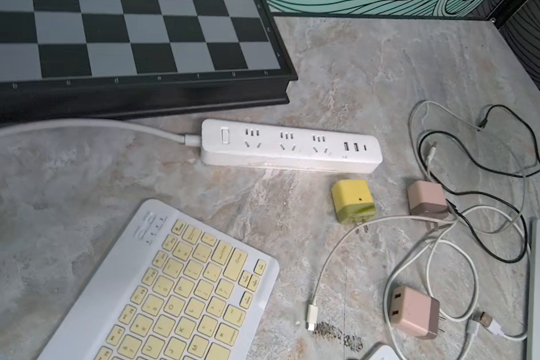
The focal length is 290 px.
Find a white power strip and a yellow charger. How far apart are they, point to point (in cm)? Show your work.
White power strip: pixel (236, 144), depth ~ 32.1 cm
Yellow charger: pixel (353, 201), depth ~ 33.6 cm
Gap across the image ~ 14.6 cm
Depth gap = 33.6 - 32.1 = 1.5 cm
Distance = sqrt(gap across the image**2 + depth gap**2) = sqrt(14.6**2 + 1.5**2) = 14.7 cm
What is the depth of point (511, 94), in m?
0.574
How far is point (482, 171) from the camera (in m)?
0.462
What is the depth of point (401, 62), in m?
0.505
